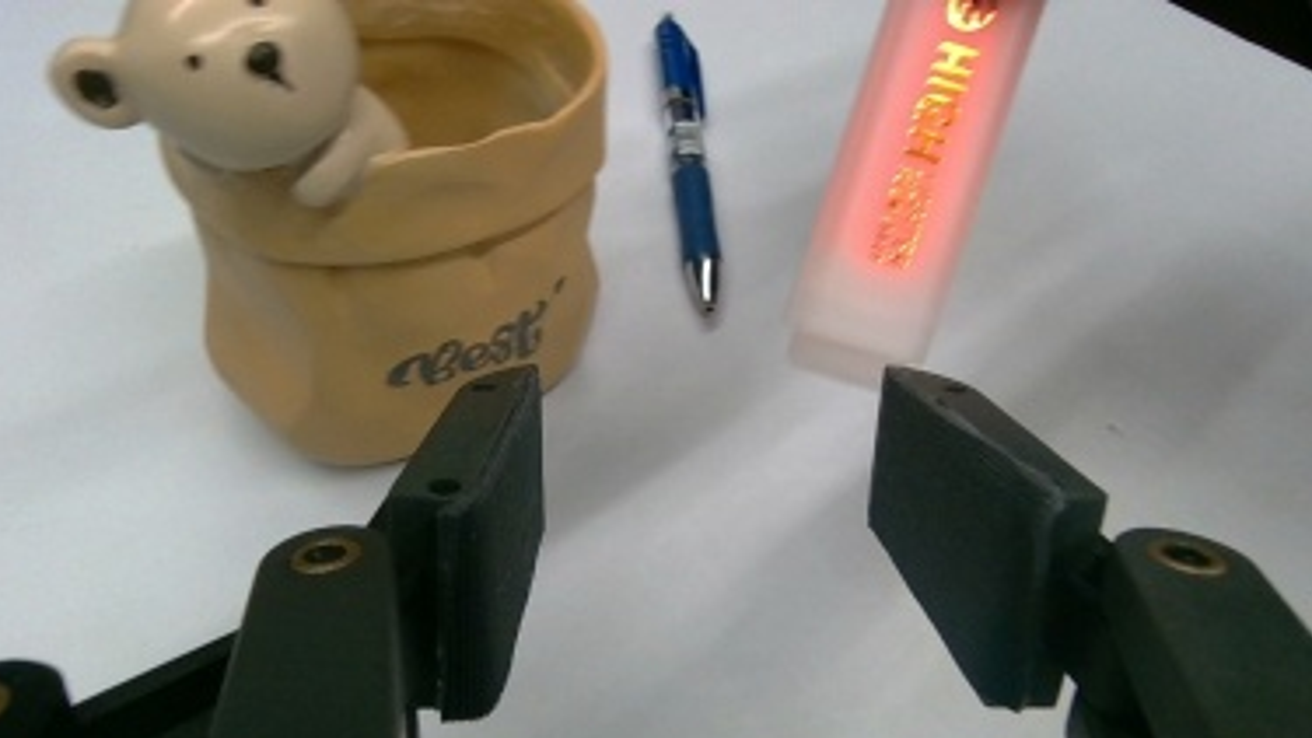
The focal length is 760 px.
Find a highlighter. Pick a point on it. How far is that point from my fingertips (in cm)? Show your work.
Where the fingertips would meet: at (725, 433), depth ≈ 11.2 cm
Highlighter: at (921, 131), depth ≈ 12.4 cm
Ahead = object depth − fingertip depth = 12.4 − 11.2 = 1.2 cm
Right of the fingertips ≈ 3.3 cm
Down from the fingertips ≈ -4.9 cm
Distance = √(ahead² + right² + down²) = √(1.2² + 3.3² + (-4.9)²) = 6.0 cm
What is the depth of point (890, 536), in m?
0.104
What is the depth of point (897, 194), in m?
0.126
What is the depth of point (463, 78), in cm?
16.6
